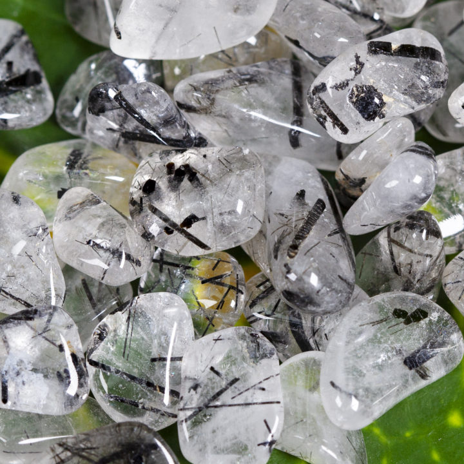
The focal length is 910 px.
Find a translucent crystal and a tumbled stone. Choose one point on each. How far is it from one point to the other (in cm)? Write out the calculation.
Translucent crystal: at (386, 356), depth ≈ 14.5 cm
Tumbled stone: at (259, 111), depth ≈ 15.9 cm
Difference in the image plane ≈ 4.5 cm
Depth difference = 15.9 − 14.5 = 1.4 cm
Total distance = √(difference in the image plane² + depth difference²) = √(4.5² + 1.4²) = 4.7 cm
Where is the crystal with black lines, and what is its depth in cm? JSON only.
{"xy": [374, 90], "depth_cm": 14.9}
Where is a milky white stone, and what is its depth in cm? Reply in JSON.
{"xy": [198, 199], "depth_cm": 14.7}
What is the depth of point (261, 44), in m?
0.169
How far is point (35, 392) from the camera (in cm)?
14.4
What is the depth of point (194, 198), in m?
0.147
